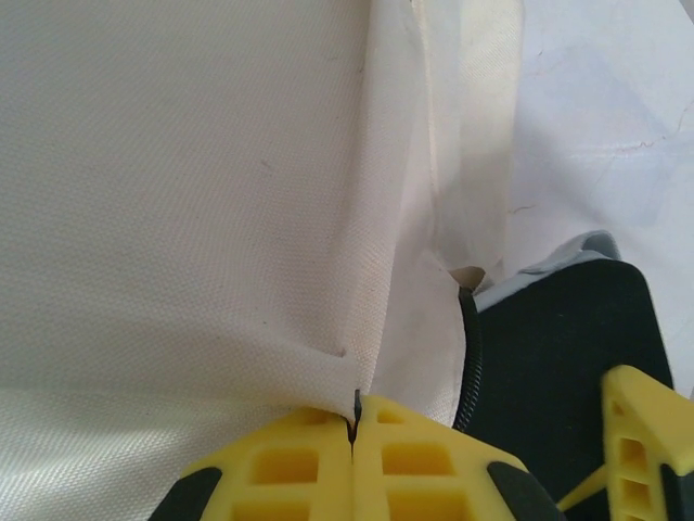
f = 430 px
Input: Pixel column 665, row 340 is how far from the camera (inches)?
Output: 17.9 inches
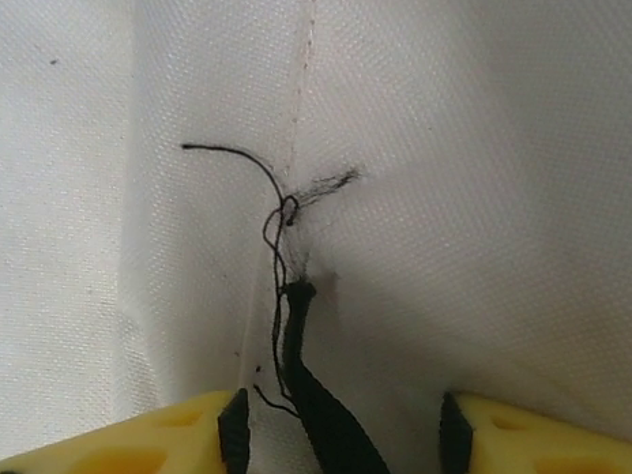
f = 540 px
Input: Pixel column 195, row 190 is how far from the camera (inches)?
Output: 3.7 inches
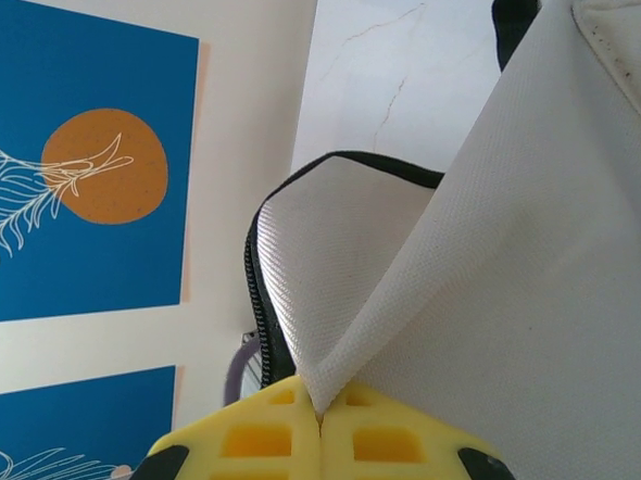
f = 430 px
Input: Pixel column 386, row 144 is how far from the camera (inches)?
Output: 17.8 inches
